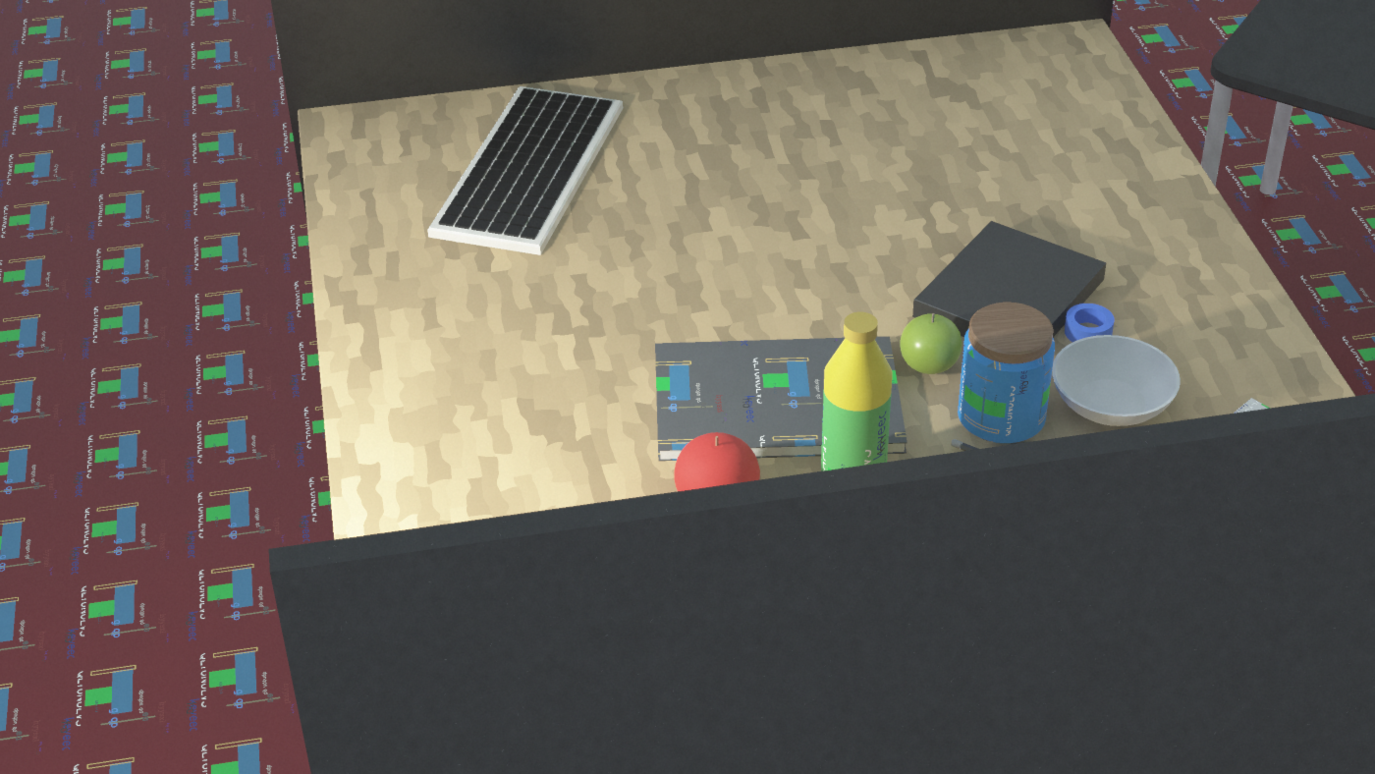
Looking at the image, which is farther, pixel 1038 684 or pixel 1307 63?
pixel 1307 63

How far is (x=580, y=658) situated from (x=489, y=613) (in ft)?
0.251

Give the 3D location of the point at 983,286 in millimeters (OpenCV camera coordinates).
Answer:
(308, -105, 2172)

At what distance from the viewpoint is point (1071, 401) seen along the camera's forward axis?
79.22 inches

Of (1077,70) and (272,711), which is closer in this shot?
(1077,70)

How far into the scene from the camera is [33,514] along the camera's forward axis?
3136 mm

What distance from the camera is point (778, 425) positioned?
2.025 m

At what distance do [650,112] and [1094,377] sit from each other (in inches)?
26.62

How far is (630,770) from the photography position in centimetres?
141.8

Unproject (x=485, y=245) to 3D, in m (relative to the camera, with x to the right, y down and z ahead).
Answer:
(-0.220, -0.155, 2.275)

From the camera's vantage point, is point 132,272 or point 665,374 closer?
point 665,374

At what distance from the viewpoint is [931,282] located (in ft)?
7.147

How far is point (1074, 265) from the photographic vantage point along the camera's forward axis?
7.207 ft

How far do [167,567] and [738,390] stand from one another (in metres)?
1.297

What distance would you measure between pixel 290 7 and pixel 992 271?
2.844ft

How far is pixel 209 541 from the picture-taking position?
10.123ft

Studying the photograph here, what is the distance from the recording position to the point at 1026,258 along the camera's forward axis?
2.207 m
